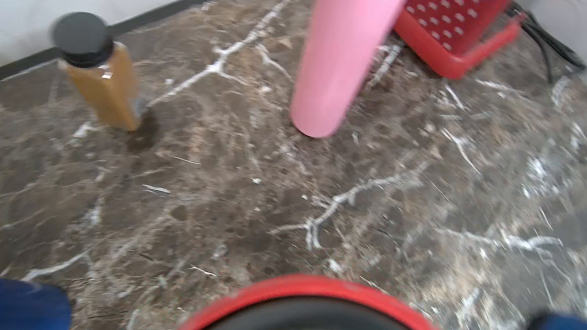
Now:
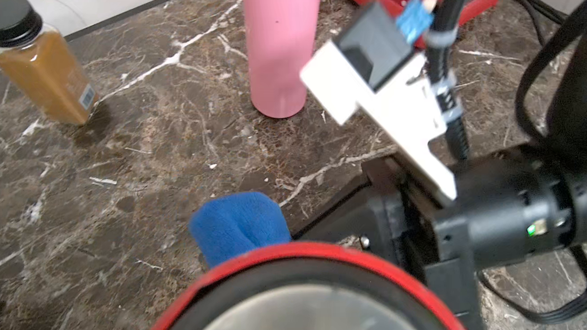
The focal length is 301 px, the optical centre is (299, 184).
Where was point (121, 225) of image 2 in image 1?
[176, 233]
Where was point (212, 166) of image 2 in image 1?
[255, 180]
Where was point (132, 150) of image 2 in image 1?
[181, 160]
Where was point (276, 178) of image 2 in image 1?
[313, 196]
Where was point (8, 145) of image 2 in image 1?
[61, 146]
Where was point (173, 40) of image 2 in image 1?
[214, 47]
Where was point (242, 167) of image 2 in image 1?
[282, 183]
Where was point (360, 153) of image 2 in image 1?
[386, 176]
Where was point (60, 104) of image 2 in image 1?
[120, 116]
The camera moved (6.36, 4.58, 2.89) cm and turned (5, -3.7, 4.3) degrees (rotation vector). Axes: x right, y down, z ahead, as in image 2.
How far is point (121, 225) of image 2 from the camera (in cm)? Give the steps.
Same point in image 1: (176, 233)
Lens distortion: small
With the camera's turn undone = (176, 233) rotated by (-5, 3.7, -4.3) degrees = (201, 267)
Shift in x = 201 − 121 = 80 px
Pixels from centre = 201 − 299 = -98 px
Depth = (focal length × move right − pixels from centre × move ahead) / shift = (301 × 6.36 − (-98) × 2.89) / 80 = (1914.36 − (-283.22)) / 80 = 2197.58 / 80 = 27.5 cm
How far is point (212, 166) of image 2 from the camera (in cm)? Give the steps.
Same point in image 1: (255, 180)
Lens distortion: small
With the camera's turn undone = (255, 180) rotated by (-5, 3.7, -4.3) degrees = (275, 209)
Shift in x = 275 − 212 = 63 px
Pixels from centre = 275 − 299 = -24 px
Depth = (focal length × move right − pixels from centre × move ahead) / shift = (301 × 6.36 − (-24) × 2.89) / 63 = (1914.36 − (-69.36)) / 63 = 1983.72 / 63 = 31.5 cm
